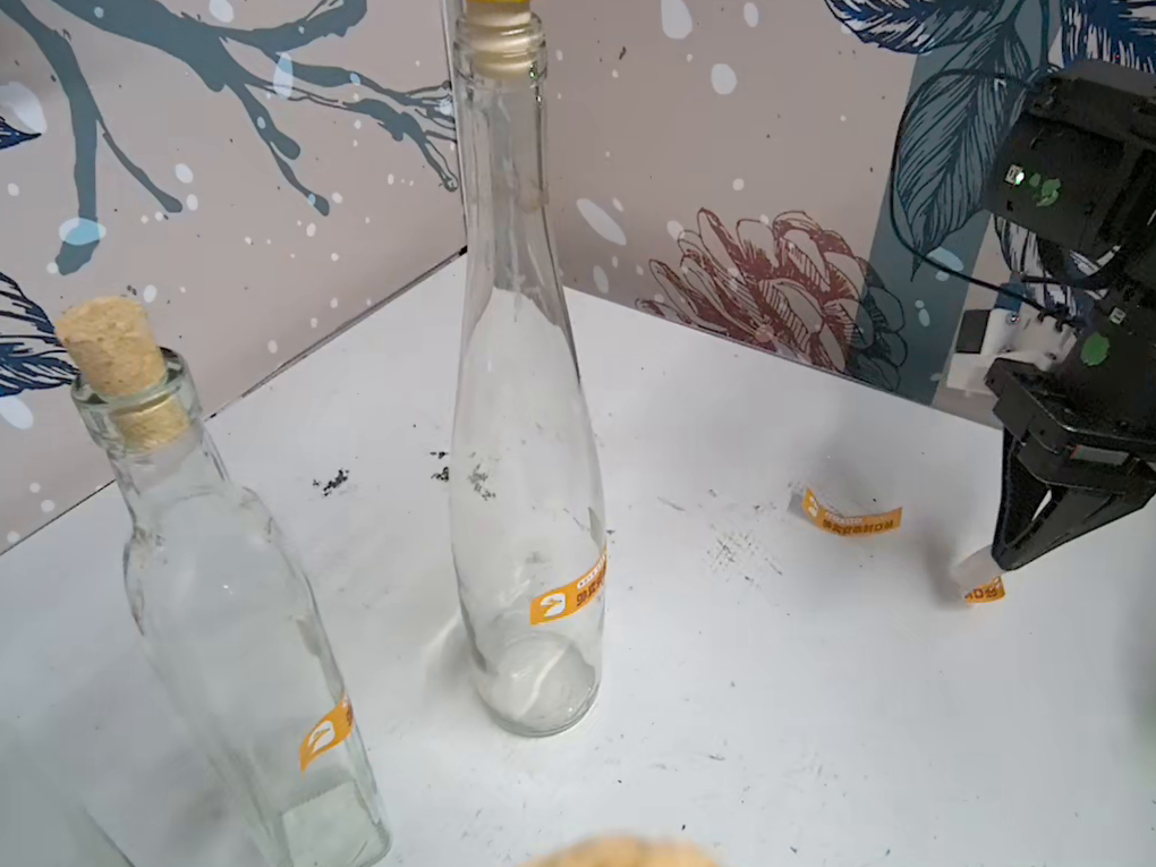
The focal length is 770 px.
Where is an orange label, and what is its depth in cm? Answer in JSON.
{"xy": [561, 603], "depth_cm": 35.4}
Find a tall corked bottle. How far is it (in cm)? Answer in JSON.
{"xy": [524, 438], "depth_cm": 31.1}
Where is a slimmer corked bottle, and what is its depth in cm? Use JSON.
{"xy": [221, 594], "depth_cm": 24.5}
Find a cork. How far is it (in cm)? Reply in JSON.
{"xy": [108, 334], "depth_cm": 19.9}
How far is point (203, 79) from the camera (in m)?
0.571
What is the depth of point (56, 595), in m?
0.496
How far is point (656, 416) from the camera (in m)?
0.640
